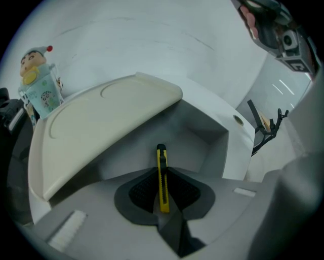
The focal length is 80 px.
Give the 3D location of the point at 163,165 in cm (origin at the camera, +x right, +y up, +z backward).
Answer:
(0.1, -5.3, -10.6)

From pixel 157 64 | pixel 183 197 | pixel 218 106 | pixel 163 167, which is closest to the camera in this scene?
pixel 183 197

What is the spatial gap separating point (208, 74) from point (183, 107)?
0.860m

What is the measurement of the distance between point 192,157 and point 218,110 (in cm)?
26.7

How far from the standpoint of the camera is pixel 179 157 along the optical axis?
0.127 metres

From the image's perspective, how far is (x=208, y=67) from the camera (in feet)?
1.858

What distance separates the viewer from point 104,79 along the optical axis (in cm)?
30.5

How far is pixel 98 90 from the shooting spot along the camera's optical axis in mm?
112

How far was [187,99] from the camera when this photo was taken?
0.279m

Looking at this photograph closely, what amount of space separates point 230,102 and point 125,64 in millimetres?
1604

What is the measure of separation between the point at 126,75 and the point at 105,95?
0.363m

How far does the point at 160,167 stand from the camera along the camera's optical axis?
0.104 metres

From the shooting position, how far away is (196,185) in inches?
2.28

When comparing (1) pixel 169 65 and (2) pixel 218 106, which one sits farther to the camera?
(1) pixel 169 65

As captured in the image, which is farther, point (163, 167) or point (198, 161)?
point (198, 161)

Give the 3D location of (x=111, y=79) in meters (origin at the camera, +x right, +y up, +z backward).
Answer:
(-0.277, 0.269, -0.325)

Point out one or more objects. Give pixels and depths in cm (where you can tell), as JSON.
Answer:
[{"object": "yellow utility knife", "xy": [162, 178], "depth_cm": 9.8}, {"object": "lid", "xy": [102, 126]}]

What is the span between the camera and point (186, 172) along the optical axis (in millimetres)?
81
